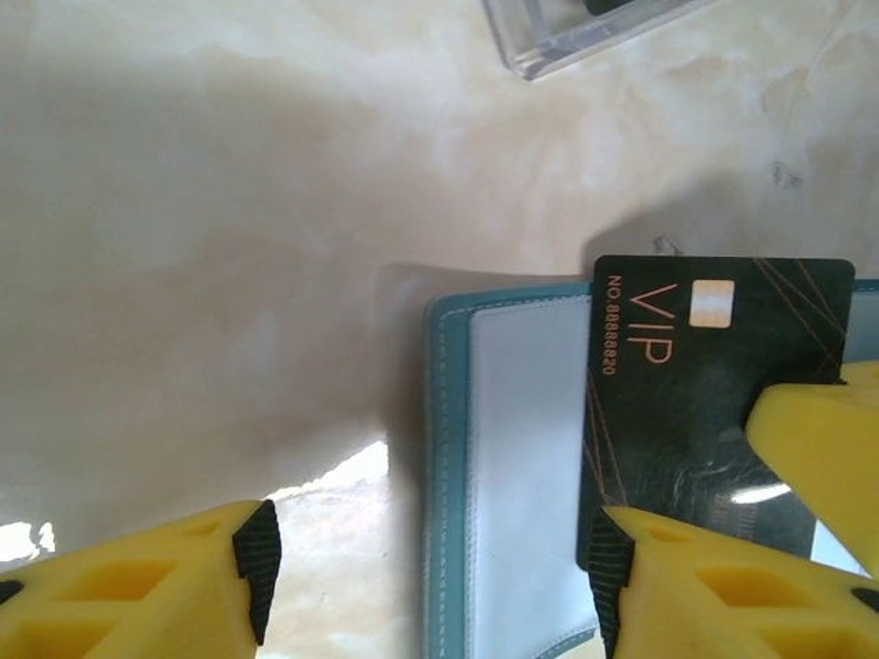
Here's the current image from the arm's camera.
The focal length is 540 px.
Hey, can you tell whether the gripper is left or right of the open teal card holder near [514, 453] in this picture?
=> left
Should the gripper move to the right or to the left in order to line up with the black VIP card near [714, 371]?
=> right
